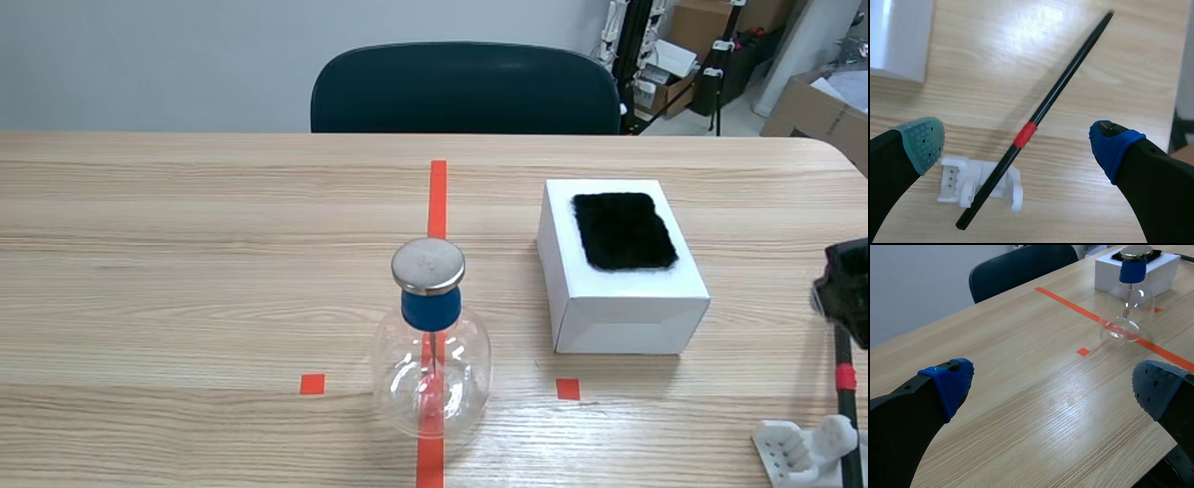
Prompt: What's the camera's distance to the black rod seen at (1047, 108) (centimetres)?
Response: 22.2cm, roughly.

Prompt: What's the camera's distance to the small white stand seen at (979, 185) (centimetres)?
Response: 21.2cm, roughly.

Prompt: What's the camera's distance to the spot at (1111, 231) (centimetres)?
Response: 27.3cm, roughly.

